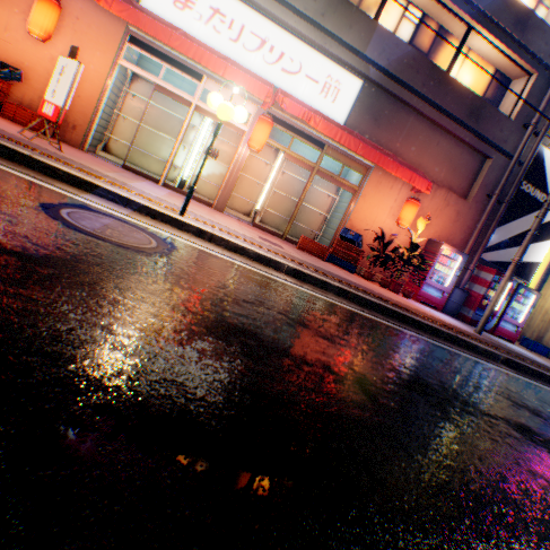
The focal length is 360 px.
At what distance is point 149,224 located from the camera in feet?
18.0

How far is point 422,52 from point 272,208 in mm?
7072

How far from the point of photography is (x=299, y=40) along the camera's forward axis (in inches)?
386

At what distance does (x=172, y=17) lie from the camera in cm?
920

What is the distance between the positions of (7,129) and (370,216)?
913 centimetres

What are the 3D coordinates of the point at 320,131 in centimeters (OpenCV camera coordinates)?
(122, -382, 940)

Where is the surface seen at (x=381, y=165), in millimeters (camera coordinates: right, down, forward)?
(3019, -3103, 9910)

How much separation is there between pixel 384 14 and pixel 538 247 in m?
9.64

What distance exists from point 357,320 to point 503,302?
927 cm

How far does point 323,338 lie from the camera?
3.84 m

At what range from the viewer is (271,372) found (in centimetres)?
253

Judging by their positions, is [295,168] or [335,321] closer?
[335,321]

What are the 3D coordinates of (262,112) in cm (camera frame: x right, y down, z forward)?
(-32, -458, 1005)

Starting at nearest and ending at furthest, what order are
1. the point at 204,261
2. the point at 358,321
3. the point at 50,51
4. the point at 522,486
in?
the point at 522,486 < the point at 204,261 < the point at 358,321 < the point at 50,51

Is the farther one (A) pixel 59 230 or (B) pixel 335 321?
(B) pixel 335 321

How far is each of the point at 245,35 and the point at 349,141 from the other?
397cm

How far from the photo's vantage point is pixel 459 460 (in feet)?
8.11

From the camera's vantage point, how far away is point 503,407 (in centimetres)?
438

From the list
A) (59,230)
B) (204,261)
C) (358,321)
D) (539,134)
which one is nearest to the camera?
(59,230)

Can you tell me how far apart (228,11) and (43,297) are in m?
10.1

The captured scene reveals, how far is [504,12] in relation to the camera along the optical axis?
406 inches

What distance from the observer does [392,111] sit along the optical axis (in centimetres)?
1081

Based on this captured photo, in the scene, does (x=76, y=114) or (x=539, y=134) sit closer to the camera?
(x=76, y=114)
